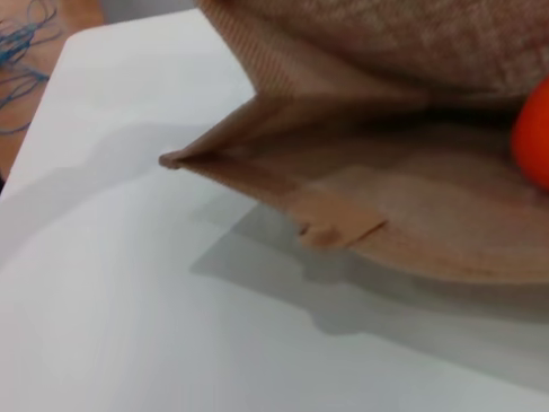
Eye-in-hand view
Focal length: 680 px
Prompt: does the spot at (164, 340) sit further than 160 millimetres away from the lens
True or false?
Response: true

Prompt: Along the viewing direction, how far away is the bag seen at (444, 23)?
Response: The bag seen at (444, 23) appears at a camera distance of 345 millimetres.

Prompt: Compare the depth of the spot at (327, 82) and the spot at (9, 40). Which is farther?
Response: Comparing the spot at (9, 40) and the spot at (327, 82), the more distant object is the spot at (9, 40).

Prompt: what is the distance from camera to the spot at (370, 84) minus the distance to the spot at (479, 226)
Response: The spot at (370, 84) sits deeper in the scene than the spot at (479, 226), by 62 millimetres.

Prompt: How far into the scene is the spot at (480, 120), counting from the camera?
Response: The spot at (480, 120) lies at roughly 420 millimetres from the camera.

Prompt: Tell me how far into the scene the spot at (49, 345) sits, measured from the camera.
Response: The spot at (49, 345) lies at roughly 354 millimetres from the camera.

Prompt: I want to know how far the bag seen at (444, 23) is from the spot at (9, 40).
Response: Taking depth into account, the bag seen at (444, 23) and the spot at (9, 40) are 2867 millimetres apart.

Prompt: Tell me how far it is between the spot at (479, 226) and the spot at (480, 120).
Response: Between the spot at (479, 226) and the spot at (480, 120), the distance is 117 millimetres.

